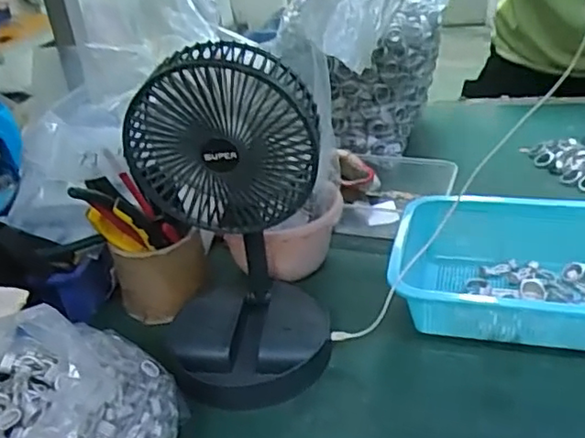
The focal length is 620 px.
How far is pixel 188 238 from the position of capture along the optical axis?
66.5 cm

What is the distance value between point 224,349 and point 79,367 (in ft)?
0.650

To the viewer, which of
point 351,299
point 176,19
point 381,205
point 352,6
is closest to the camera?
point 352,6

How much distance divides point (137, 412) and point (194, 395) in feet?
0.359

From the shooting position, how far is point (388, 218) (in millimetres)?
804

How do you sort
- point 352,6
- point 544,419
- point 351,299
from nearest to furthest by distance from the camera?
point 352,6 → point 544,419 → point 351,299

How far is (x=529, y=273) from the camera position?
680mm

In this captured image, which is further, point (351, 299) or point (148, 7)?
point (148, 7)

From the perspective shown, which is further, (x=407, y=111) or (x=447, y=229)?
(x=407, y=111)

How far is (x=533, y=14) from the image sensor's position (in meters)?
1.198

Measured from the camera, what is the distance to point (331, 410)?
1.778 feet

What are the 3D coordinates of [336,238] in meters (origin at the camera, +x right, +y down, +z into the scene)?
(0.055, 0.025, 0.780)

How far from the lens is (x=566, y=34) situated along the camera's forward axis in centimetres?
116.4

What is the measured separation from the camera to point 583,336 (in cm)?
58.1

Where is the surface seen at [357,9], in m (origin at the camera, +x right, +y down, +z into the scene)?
(0.037, -0.119, 0.352)

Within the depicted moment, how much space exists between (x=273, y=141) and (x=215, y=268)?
271mm

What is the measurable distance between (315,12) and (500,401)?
375 millimetres

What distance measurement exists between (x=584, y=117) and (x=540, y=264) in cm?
46.1

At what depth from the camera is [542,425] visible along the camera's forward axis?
0.519m

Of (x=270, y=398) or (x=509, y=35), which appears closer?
(x=270, y=398)

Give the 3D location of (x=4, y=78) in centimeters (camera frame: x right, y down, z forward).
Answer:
(-89.2, -43.5, 191.5)

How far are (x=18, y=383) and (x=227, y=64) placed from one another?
0.268m

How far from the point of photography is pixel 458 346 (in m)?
0.605
